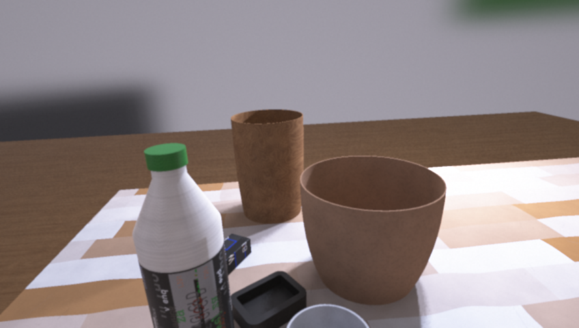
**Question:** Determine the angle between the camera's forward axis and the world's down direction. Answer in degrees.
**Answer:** 70

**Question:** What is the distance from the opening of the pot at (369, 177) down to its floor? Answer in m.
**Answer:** 0.131

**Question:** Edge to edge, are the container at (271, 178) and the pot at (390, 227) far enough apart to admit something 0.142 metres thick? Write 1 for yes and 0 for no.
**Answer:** 0

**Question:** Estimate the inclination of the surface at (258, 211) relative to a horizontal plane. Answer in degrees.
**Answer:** 85

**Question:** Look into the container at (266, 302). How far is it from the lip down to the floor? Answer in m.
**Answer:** 0.014

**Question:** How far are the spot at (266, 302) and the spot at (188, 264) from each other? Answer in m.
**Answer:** 0.162

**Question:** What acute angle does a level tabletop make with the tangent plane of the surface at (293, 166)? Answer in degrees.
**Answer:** 88

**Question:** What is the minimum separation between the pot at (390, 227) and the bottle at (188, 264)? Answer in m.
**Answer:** 0.106

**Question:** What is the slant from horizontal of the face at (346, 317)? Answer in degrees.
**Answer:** 87

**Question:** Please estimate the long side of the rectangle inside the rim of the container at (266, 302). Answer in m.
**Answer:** 0.062

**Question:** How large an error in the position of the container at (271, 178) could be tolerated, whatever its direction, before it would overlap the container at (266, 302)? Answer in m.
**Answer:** 0.150

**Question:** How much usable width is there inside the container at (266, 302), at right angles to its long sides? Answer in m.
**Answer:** 0.040

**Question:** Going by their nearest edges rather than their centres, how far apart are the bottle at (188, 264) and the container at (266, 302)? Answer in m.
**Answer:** 0.012

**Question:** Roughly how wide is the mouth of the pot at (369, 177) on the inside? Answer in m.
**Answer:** 0.165

